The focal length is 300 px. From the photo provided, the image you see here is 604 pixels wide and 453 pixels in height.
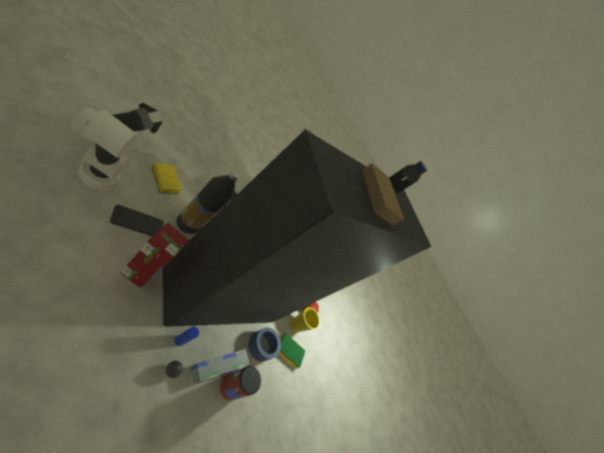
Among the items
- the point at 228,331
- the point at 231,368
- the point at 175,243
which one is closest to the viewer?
the point at 175,243

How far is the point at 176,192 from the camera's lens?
1097mm

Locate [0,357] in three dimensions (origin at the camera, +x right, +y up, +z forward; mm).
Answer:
(-608, -264, 599)

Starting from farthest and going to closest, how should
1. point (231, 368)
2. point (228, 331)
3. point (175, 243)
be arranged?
point (228, 331) → point (231, 368) → point (175, 243)

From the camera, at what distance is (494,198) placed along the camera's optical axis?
2509 millimetres

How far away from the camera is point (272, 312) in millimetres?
987

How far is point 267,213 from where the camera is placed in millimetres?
601

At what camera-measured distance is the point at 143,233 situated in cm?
93.6

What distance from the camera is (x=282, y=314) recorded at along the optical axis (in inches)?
41.14

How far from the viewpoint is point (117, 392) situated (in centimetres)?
70.1

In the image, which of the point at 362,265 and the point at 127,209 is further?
the point at 127,209

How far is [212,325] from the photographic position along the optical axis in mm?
950

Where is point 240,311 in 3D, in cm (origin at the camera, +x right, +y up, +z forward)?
(-18.5, -25.5, 88.7)

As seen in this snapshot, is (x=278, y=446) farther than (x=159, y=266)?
Yes

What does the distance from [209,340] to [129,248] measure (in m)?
0.37

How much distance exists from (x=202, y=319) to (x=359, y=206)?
23.09 inches

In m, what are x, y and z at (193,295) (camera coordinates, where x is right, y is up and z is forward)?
(-0.273, -0.175, 0.750)

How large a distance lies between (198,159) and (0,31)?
0.69 meters

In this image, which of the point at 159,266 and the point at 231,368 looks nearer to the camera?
the point at 159,266

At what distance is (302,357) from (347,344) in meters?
0.34

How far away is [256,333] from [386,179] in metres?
0.67

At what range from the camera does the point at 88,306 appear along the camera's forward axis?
743 millimetres

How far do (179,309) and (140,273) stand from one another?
148mm
